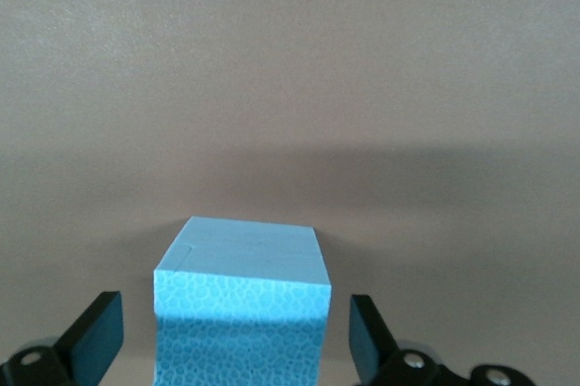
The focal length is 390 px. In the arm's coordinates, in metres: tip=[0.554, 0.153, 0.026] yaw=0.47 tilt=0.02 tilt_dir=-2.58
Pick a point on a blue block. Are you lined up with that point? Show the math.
Blue block: pixel (244, 312)
Going straight down, the gripper lands at: (239, 303)
Error right in the picture ~ 0.004 m
Error up in the picture ~ 0.012 m (measured in the arm's xy plane; from this camera angle, the point appears below the landing spot)
Picture right, in the arm's axes = (cos(yaw), sin(yaw)) = (cos(0.47), sin(0.47)) = (0.892, 0.453)
Picture up, in the arm's axes = (-sin(yaw), cos(yaw)) = (-0.453, 0.892)
Move = error right * picture right + error up * picture up = 0.004 * (0.892, 0.453) + 0.012 * (-0.453, 0.892) = (-0.002, 0.013) m
Target = tip + move = (0.554, 0.153) + (-0.002, 0.013) = (0.552, 0.166) m
Length of the move = sqrt((-0.002)**2 + 0.013**2) = 0.013 m
Lined up (within 0.02 m)? 0.013 < 0.02, so yes
